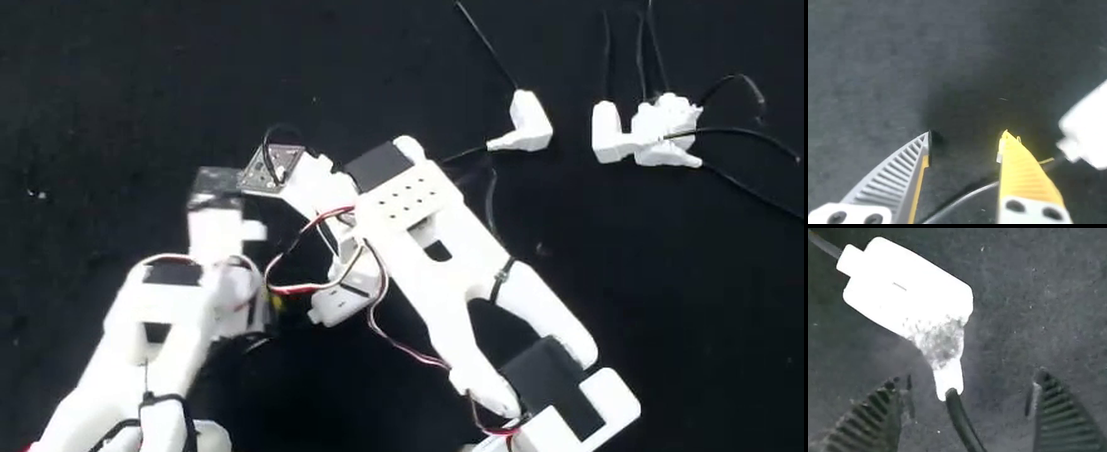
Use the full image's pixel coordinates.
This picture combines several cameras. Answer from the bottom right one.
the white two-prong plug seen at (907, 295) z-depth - 14 cm
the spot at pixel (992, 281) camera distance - 15 cm
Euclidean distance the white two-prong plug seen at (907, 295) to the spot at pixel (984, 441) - 11 cm
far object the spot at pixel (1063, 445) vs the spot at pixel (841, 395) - The spot at pixel (841, 395)
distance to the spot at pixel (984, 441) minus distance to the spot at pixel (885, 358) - 3 cm
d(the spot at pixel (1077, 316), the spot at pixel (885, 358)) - 10 cm
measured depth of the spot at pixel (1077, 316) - 16 cm
